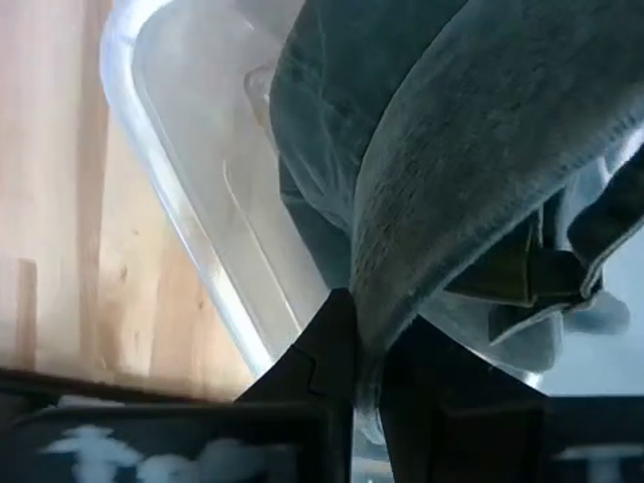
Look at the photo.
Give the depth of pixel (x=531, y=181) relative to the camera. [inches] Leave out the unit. 2.6
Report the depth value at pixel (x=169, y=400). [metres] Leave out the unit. 0.362
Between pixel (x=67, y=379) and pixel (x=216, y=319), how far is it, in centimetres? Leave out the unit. 13.3
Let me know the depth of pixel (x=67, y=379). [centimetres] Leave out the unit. 35.1
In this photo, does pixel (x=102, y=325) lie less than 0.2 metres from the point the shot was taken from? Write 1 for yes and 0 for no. 0
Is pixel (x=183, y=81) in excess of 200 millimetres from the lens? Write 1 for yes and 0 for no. 1
